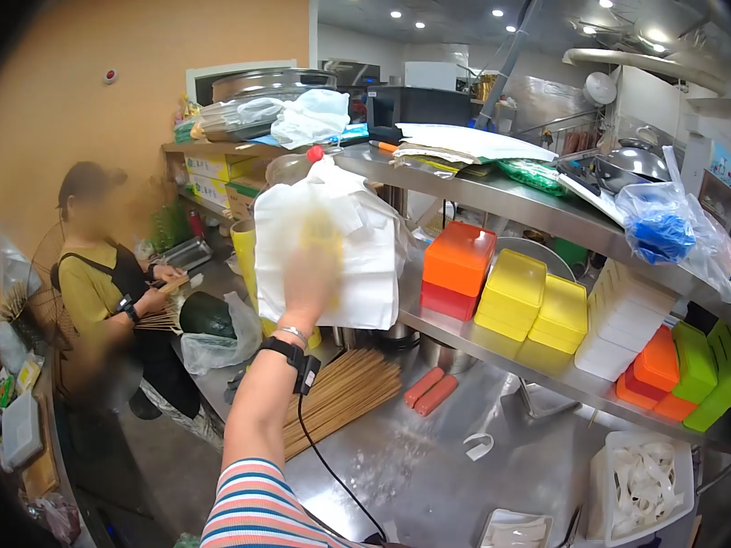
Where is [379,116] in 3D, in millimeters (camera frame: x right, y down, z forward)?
(25, -316, 500)

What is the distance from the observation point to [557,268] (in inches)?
63.35

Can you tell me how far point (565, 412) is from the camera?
614 mm

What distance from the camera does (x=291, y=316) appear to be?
43.6 centimetres

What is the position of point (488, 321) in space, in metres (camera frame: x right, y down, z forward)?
(0.241, 0.094, 0.509)

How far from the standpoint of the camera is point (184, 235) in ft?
4.33

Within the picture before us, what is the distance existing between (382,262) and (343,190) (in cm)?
15.0

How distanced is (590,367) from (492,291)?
0.26 metres

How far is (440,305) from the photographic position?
1.833ft

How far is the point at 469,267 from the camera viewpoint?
0.50 meters

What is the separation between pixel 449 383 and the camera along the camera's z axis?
0.67 metres

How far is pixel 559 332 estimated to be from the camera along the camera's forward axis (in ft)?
1.42

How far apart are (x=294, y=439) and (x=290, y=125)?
0.71 meters

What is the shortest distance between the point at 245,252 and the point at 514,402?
0.82m

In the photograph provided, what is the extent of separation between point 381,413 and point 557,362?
466 millimetres

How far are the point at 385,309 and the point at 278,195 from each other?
29.6 centimetres

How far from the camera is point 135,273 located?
0.75 metres

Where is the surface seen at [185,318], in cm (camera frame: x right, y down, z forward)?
(-55.1, 13.3, 72.4)
